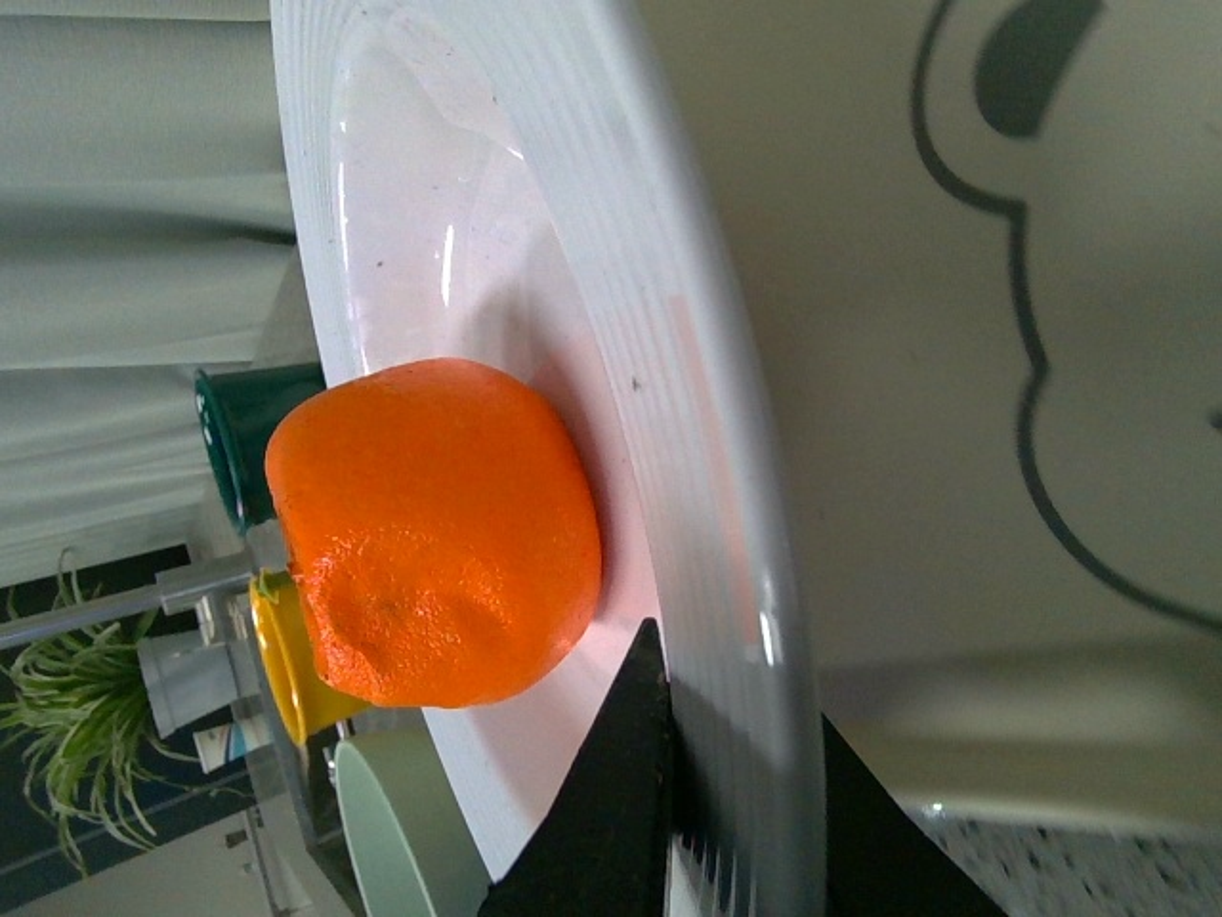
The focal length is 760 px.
The breadth of the orange is about 0.054 meters.
Measured from the camera, the farther of the plate and the orange is the orange.
The distance from the orange at pixel (430, 537) to the plate at pixel (650, 383) is 0.071 meters.
